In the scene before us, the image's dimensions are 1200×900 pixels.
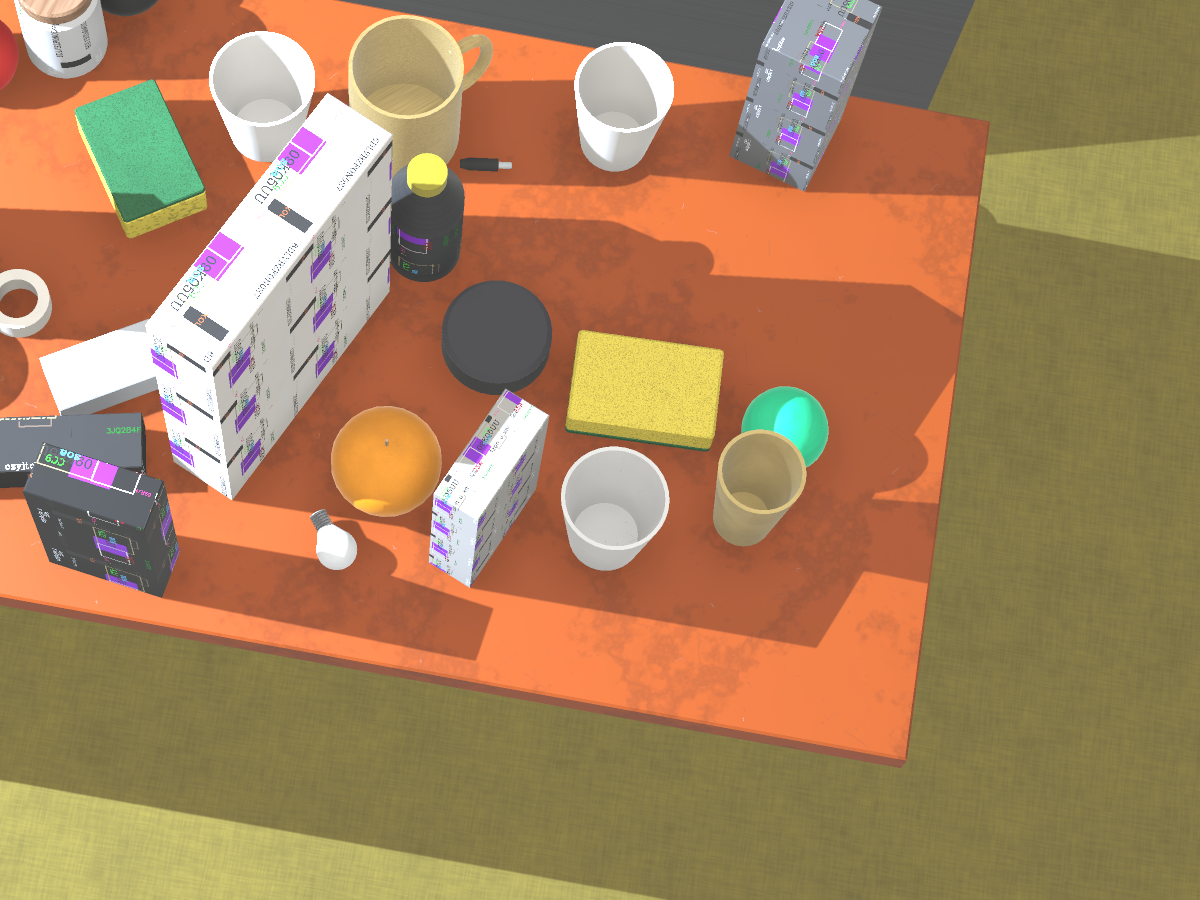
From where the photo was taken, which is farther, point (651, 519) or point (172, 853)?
point (172, 853)

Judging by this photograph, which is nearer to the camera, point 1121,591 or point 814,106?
point 814,106

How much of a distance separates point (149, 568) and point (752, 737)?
0.469 meters

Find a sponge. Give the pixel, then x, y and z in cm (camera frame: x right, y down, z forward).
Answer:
[644,391], at (3.4, -4.5, 211.5)

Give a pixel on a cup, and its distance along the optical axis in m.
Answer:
(621, 103), 2.211 m

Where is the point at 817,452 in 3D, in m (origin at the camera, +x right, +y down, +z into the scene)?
(0.166, 0.002, 2.099)

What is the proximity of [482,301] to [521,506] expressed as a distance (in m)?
0.163

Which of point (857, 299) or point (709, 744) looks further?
point (709, 744)

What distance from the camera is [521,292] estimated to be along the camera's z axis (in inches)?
83.95

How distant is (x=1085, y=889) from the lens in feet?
8.771

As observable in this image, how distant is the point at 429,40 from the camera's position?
7.013ft

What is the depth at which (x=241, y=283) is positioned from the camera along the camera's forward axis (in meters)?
1.847

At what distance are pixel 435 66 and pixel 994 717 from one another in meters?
0.945

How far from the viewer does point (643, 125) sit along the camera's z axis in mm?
2213

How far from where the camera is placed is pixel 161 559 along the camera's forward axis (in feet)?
6.595

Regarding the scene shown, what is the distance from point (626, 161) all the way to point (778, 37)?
20.0 cm

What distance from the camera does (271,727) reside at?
8.731ft

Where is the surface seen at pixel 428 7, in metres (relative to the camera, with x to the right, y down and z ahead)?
(-0.172, -0.443, 2.761)

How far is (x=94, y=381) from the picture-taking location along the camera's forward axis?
2086 millimetres
